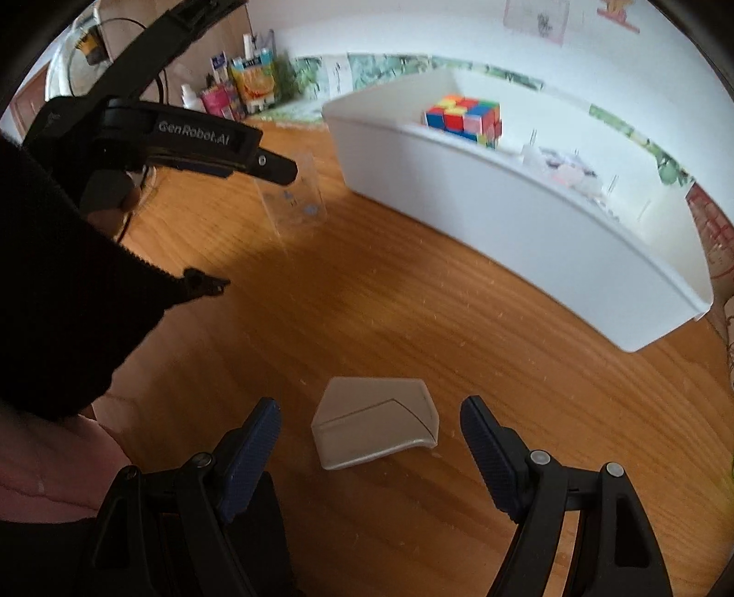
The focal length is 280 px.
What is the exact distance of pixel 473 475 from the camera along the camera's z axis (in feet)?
0.402

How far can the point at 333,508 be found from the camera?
12.0cm

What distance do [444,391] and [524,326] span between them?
0.072 metres

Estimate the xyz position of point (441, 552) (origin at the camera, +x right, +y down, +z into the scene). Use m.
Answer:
(0.039, 0.131, 0.100)

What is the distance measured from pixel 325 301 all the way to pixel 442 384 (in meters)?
0.093

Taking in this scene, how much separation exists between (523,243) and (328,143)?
27.8 cm

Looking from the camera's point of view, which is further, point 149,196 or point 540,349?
point 149,196

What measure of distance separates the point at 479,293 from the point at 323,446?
138 millimetres

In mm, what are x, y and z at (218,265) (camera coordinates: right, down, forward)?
(-129, -31, 224)

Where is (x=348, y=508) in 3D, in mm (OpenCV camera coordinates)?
(-10, 109, 120)

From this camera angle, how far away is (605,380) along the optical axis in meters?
0.138

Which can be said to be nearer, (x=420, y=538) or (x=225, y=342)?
(x=420, y=538)

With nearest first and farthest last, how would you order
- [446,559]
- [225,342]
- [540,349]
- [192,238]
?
[446,559], [540,349], [225,342], [192,238]

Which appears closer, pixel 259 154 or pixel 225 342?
pixel 259 154

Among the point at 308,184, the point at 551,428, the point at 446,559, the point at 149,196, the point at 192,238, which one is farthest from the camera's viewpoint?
the point at 149,196

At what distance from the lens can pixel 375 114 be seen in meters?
0.239

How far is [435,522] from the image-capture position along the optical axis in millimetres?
111

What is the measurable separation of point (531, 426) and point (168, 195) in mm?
491

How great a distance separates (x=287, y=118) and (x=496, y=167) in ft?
1.386

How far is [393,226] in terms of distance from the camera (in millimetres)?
225

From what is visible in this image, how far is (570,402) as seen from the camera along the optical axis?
13.6 cm

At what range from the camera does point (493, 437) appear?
7.4 cm

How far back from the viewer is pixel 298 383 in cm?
16.2
